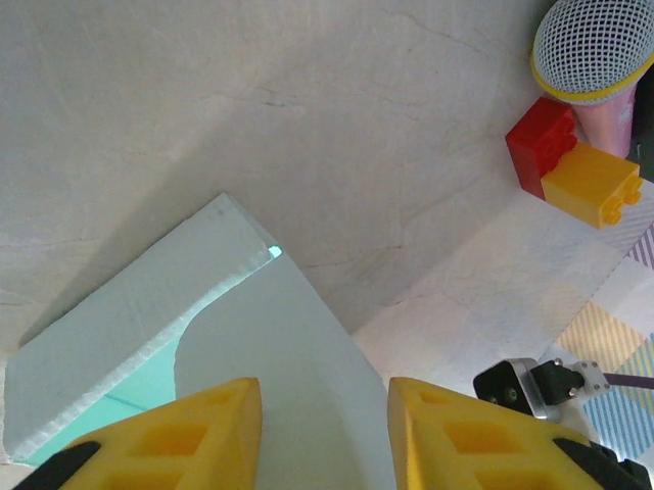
[request] Looking at this photo, what's the depth of the yellow plastic brick at pixel x=592, y=184? Use a full sentence.
[reply] The yellow plastic brick at pixel x=592, y=184 is at a depth of 23.0 cm.
[request] Tell me: the spot at x=304, y=259 or the spot at x=342, y=98, which is nearer the camera? Use a full sentence.
[reply] The nearer to the camera, of the spot at x=304, y=259 and the spot at x=342, y=98, is the spot at x=342, y=98.
[request] nearer the camera? the spot at x=166, y=197 or the spot at x=600, y=158
Use a full sentence.
[reply] Of the spot at x=600, y=158 and the spot at x=166, y=197, the one nearer the lens is the spot at x=166, y=197.
